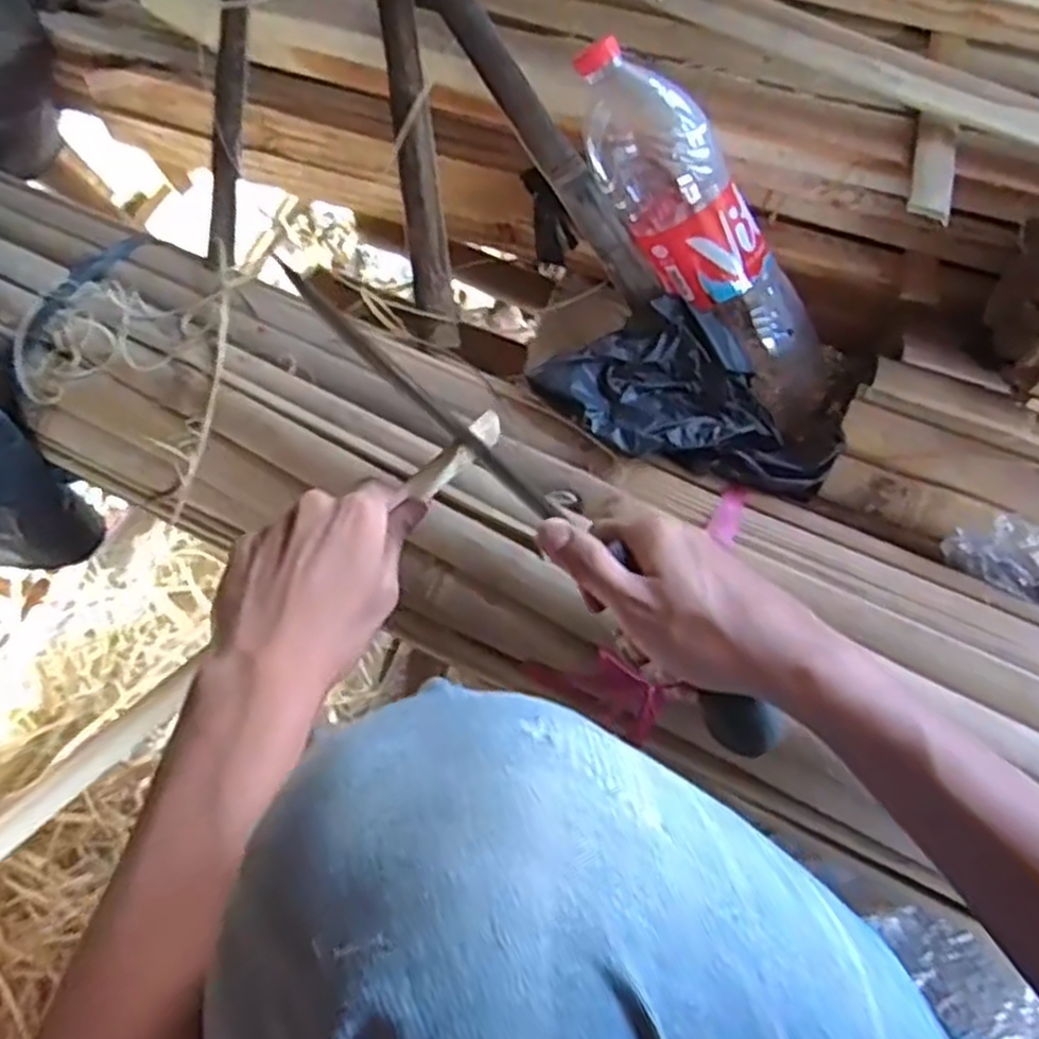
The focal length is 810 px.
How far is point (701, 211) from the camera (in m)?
0.568
